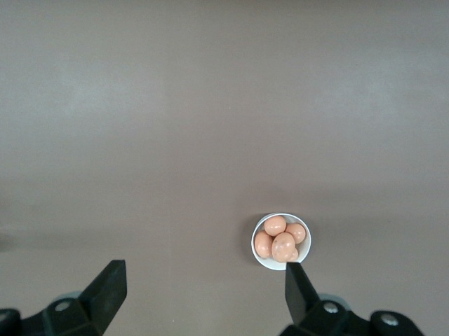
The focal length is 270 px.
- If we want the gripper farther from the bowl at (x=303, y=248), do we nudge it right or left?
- Left
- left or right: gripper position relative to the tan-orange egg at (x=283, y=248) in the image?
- Left
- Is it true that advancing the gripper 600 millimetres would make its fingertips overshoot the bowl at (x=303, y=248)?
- Yes
